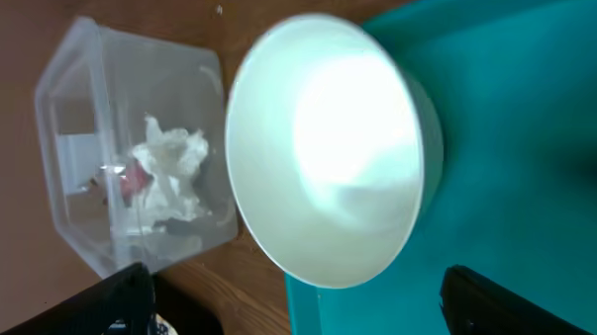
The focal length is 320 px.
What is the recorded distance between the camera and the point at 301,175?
20.1 cm

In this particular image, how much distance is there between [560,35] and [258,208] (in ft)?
0.505

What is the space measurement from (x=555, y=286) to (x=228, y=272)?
0.255 m

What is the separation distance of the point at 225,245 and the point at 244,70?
0.630 ft

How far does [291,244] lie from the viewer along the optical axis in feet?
0.577

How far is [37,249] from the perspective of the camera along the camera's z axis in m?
0.610

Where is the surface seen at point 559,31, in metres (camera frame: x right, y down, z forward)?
(0.092, -0.048, 0.112)

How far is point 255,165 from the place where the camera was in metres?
0.191

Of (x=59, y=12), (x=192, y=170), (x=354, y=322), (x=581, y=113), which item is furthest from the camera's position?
(x=59, y=12)

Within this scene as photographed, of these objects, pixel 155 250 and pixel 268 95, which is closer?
pixel 268 95

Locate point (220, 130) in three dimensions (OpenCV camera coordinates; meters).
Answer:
(-0.068, -0.032, 0.280)

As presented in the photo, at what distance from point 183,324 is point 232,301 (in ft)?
0.237

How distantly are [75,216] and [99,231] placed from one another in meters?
0.082

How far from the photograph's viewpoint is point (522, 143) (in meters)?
0.125

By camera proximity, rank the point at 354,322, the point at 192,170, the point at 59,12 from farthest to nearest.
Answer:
the point at 59,12 > the point at 192,170 > the point at 354,322

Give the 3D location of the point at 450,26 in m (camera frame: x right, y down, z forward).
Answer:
(0.065, -0.060, 0.135)

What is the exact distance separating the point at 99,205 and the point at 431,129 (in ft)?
1.545

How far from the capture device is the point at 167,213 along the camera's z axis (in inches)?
9.85

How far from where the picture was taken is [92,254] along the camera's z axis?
11.78 inches

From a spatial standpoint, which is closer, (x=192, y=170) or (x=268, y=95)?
(x=268, y=95)

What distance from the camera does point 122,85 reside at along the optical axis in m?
0.210

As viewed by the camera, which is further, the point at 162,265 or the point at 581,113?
the point at 162,265

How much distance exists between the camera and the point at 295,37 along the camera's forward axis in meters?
0.148
